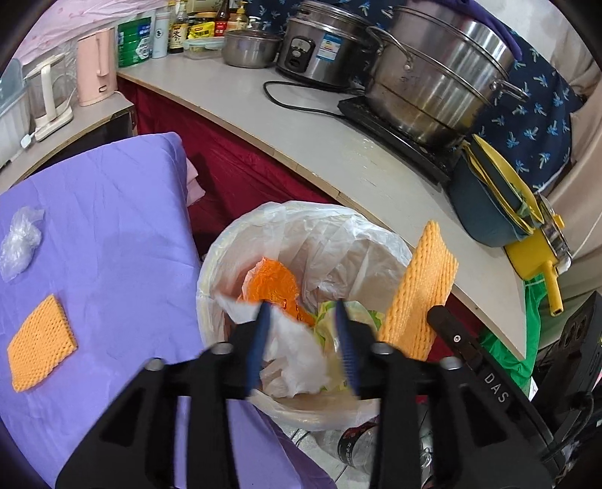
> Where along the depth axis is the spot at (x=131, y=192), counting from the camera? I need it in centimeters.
Roughly 24.8 cm.
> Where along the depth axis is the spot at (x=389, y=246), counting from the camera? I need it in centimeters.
Roughly 27.8 cm.
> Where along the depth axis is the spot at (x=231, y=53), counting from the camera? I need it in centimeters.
Roughly 49.2 cm.
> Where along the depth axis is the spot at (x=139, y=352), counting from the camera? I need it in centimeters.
Roughly 16.3 cm.
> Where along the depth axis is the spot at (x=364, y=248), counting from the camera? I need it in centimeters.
Roughly 30.3 cm.
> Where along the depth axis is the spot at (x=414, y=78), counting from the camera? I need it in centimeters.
Roughly 30.1 cm.
